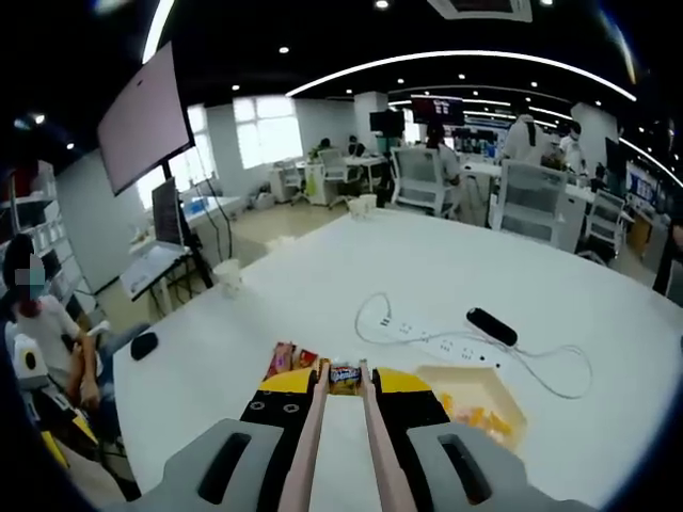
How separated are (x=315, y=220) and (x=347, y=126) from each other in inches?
158.60

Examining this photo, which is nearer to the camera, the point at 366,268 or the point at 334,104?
the point at 366,268

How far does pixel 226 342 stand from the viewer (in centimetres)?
41.4

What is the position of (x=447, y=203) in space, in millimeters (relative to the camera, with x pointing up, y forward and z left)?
(540, 1802, -905)

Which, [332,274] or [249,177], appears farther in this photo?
[249,177]

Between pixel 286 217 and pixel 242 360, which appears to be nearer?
pixel 242 360

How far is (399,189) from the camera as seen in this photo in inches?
77.15

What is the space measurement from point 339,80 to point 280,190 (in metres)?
3.06

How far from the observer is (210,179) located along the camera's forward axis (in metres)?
3.74

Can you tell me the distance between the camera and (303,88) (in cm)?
382.6

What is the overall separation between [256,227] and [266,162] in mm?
2025

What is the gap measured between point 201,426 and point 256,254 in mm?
2500

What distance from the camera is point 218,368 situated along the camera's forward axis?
355mm

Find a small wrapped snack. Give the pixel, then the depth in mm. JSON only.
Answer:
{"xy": [344, 374], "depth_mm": 109}

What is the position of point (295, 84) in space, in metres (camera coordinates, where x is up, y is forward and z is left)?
(4.055, 3.822, 1.125)

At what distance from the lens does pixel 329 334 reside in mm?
416

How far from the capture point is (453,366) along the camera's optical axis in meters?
0.28

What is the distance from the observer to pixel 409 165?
1783 mm

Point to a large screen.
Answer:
(146, 120)
